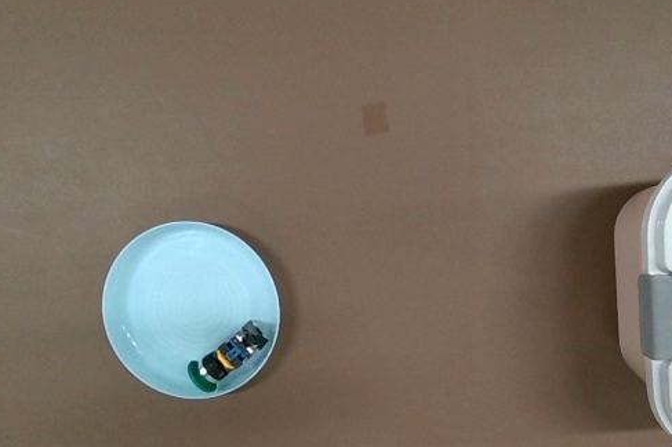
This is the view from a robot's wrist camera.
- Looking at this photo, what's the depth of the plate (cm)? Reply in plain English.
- I'd say 56.1 cm.
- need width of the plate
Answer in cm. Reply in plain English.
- Just about 18.5 cm.
